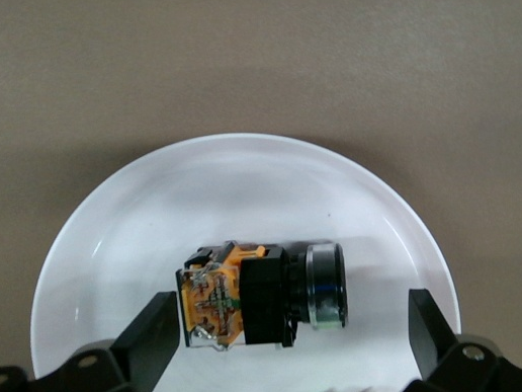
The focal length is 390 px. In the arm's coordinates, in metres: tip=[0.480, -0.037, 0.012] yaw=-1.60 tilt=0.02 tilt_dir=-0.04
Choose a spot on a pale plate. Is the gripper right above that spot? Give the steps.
Pale plate: at (104, 244)
Spot straight below the gripper: (293, 297)
Gap right in the picture ≈ -0.086 m
Gap up in the picture ≈ 0.019 m
Picture right, in the arm's axes = (cos(yaw), sin(yaw)) = (cos(-1.60), sin(-1.60)) = (-0.029, -1.000)
Picture up, in the arm's axes = (-sin(yaw), cos(yaw)) = (1.000, -0.029)
Move = gap right × picture right + gap up × picture up = -0.086 × (-0.029, -1.000) + 0.019 × (1.000, -0.029) = (0.021, 0.085) m
New position = tip + move = (0.480, -0.037) + (0.021, 0.085) = (0.501, 0.048) m
Distance to move = √(0.021² + 0.085²) = 0.088 m
Lined up (within 0.02 m)? 0.088 ≥ 0.02, so no
